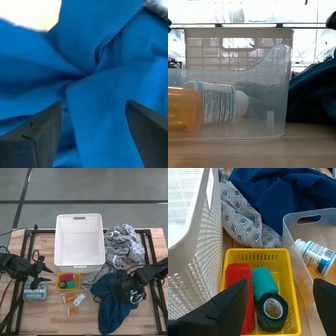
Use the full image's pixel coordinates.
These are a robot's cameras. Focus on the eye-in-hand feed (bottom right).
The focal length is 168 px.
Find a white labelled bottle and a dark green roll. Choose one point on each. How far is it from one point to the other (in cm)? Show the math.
White labelled bottle: pixel (317, 257), depth ~ 32.0 cm
Dark green roll: pixel (272, 310), depth ~ 25.8 cm
Difference across the image ~ 11.9 cm
Depth difference = 32.0 - 25.8 = 6.2 cm
Distance = sqrt(difference across the image**2 + depth difference**2) = sqrt(11.9**2 + 6.2**2) = 13.4 cm
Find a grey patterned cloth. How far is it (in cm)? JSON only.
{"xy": [242, 217], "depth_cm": 33.0}
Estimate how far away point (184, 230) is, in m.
0.091
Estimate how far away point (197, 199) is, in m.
0.114
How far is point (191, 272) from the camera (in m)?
0.111
